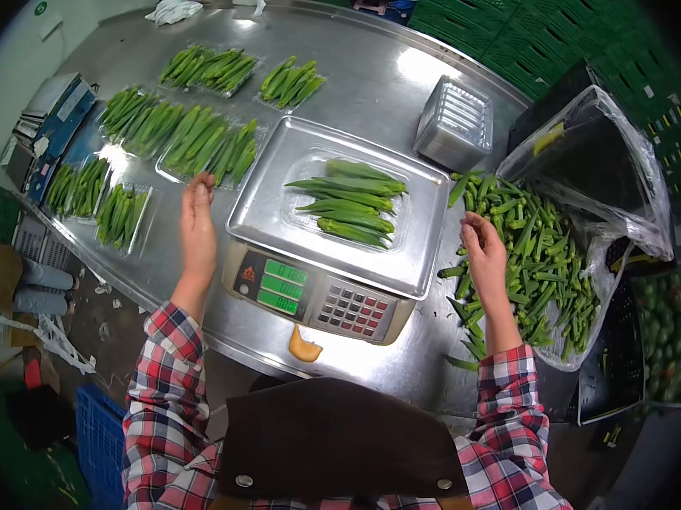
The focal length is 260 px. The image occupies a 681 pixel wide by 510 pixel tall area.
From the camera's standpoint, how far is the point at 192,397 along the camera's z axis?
25.8cm

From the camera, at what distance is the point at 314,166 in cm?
41.9

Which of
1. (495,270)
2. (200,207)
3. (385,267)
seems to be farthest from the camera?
(385,267)

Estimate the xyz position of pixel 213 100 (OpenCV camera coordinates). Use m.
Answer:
(-0.323, -0.396, 0.527)

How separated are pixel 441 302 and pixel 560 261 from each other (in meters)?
0.352

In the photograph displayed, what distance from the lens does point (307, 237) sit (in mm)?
399

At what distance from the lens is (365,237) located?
38.4 centimetres

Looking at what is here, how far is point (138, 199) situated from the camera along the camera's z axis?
1.458 ft

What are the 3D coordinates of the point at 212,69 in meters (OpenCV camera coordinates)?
(-0.308, -0.453, 0.461)

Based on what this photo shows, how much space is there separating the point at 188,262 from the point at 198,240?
3.4 cm

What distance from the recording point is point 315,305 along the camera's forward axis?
43.7cm

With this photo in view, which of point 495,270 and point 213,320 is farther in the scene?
point 213,320

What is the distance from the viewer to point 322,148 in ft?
1.389

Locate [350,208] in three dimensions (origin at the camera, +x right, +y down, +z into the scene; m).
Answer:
(0.014, -0.068, 0.380)

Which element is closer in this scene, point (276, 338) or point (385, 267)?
point (385, 267)

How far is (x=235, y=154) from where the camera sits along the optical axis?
485 millimetres

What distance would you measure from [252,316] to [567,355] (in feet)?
2.831

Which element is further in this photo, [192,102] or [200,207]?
[192,102]

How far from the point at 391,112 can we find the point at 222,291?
0.570 metres

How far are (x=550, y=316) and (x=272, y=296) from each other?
726mm

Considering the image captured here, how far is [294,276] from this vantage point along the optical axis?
16.85 inches

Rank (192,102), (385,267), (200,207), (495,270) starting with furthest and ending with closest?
(192,102) → (385,267) → (495,270) → (200,207)

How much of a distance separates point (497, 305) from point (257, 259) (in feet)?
1.234
